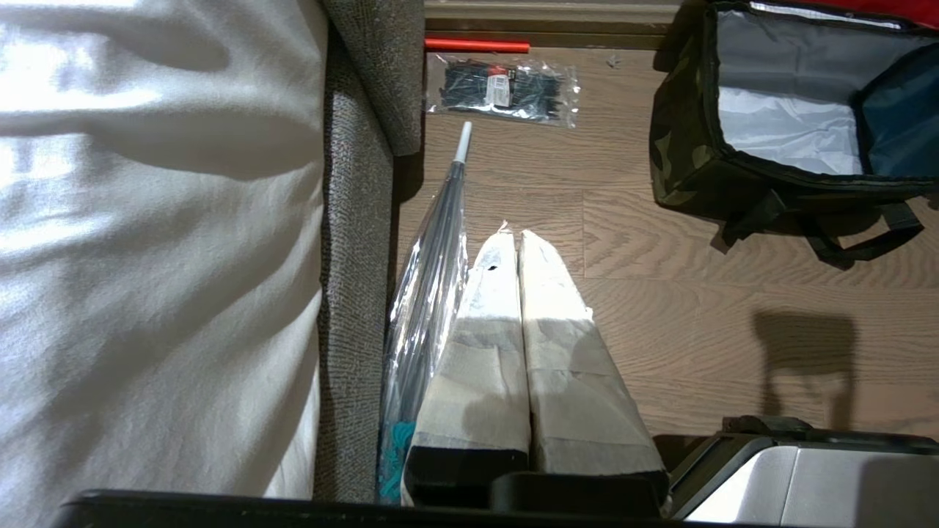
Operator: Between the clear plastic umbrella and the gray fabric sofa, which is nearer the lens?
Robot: the gray fabric sofa
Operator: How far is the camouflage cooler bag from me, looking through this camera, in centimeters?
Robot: ~70.5 cm
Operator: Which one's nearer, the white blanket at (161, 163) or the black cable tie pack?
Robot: the white blanket
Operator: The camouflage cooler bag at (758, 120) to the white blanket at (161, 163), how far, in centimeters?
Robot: ~78.6 cm
